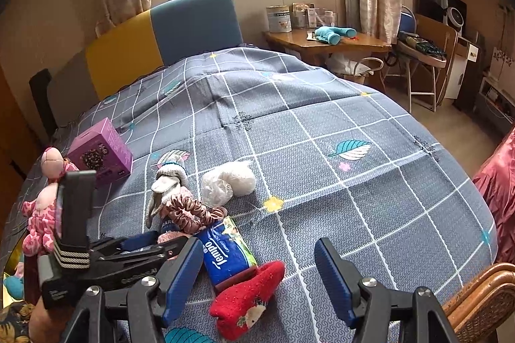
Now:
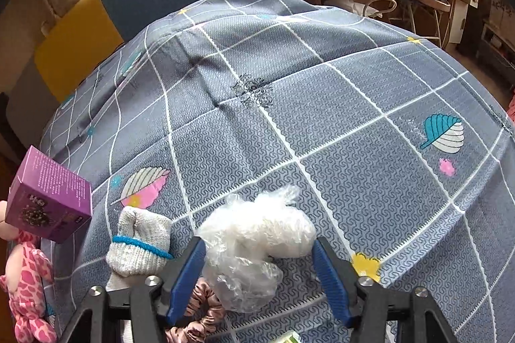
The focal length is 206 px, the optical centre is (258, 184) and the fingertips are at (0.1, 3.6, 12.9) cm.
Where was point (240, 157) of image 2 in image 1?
[228, 151]
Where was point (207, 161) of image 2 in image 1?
[211, 151]
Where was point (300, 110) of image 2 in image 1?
[264, 134]
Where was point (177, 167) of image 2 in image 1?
[195, 152]
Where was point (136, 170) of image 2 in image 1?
[169, 150]
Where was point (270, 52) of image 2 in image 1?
[260, 100]
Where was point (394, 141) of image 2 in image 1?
[311, 151]
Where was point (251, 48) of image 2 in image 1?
[249, 96]
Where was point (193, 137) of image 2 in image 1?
[206, 139]
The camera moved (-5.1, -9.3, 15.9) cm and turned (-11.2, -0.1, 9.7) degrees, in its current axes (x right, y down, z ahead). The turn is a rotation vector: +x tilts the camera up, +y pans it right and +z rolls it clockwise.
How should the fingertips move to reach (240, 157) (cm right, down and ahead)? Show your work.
Same point in image 1: (228, 151)
Lens distortion: small
Without the rotation = (228, 151) rotated by (11.2, 0.1, -9.7) degrees = (218, 114)
Disparity in y = 114 - 157 = -43 px
Pixels from centre = 114 - 184 = -70 px
Depth = (focal length * move down - pixels from centre * move ahead) / disparity = (206 * (-9.3) - (-70) * 15.9) / (-43) = (-1915.8 - (-1113)) / (-43) = -802.8 / (-43) = 18.7 cm
Right of the camera = (x - centre x) * depth / focal length = (240 - 258) * 18.7 / 206 = -1.6 cm
Down from the camera = (y - centre y) * depth / focal length = (157 - 184) * 18.7 / 206 = -2.5 cm
Offset = (right, down, depth) - fingertips = (-1.6, -2.5, 18.7) - (0.1, 3.6, 12.9) = (-1.7, -6.1, 5.8) cm
Is that point where the fingertips would close? no
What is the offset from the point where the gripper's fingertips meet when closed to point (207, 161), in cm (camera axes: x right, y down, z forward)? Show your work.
Same point in image 1: (211, 151)
Lens distortion: small
Without the rotation = (211, 151) rotated by (11.2, 0.1, -9.7) degrees = (200, 117)
Disparity in y = 117 - 161 = -44 px
Pixels from centre = 117 - 184 = -67 px
Depth = (focal length * move down - pixels from centre * move ahead) / disparity = (206 * (-9.3) - (-67) * 15.9) / (-44) = (-1915.8 - (-1065.3)) / (-44) = -850.5 / (-44) = 19.3 cm
Right of the camera = (x - centre x) * depth / focal length = (207 - 258) * 19.3 / 206 = -4.8 cm
Down from the camera = (y - centre y) * depth / focal length = (161 - 184) * 19.3 / 206 = -2.2 cm
Offset = (right, down, depth) - fingertips = (-4.8, -2.2, 19.3) - (0.1, 3.6, 12.9) = (-4.9, -5.8, 6.4) cm
Is that point where the fingertips would close? no
